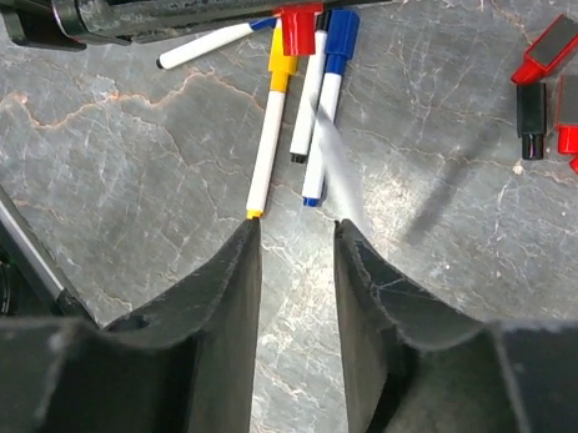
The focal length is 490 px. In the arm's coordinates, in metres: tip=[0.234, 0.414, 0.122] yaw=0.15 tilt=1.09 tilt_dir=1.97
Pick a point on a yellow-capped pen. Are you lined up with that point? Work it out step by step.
Yellow-capped pen: at (282, 66)
Spot straight below the gripper: (387, 242)
Gap right in the image ≈ -0.052 m
Gap up in the image ≈ 0.095 m
Image right, in the arm's axes = (cos(yaw), sin(yaw)) = (cos(0.15), sin(0.15)) = (0.989, 0.149)
Image up, in the arm's axes = (-sin(yaw), cos(yaw)) = (-0.149, 0.989)
Move = gap right * image right + gap up * image up = -0.052 * (0.989, 0.149) + 0.095 * (-0.149, 0.989) = (-0.066, 0.086) m
Goal = tip + move = (0.234, 0.414) + (-0.066, 0.086) = (0.168, 0.500) m
Length of the move = sqrt((-0.066)^2 + 0.086^2) = 0.108 m
Lined up (within 0.02 m)? 0.108 >= 0.02, so no
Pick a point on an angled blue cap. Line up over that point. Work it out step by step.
Angled blue cap: at (343, 28)
Spot straight below the gripper: (387, 242)
Gap right in the image ≈ -0.016 m
Gap up in the image ≈ 0.110 m
Image right, in the arm's axes = (cos(yaw), sin(yaw)) = (cos(0.15), sin(0.15)) = (0.989, 0.149)
Image up, in the arm's axes = (-sin(yaw), cos(yaw)) = (-0.149, 0.989)
Move = gap right * image right + gap up * image up = -0.016 * (0.989, 0.149) + 0.110 * (-0.149, 0.989) = (-0.032, 0.106) m
Goal = tip + move = (0.234, 0.414) + (-0.032, 0.106) = (0.202, 0.520) m
Length of the move = sqrt((-0.032)^2 + 0.106^2) = 0.111 m
Lined up before moving (within 0.02 m)? 0.111 >= 0.02, so no
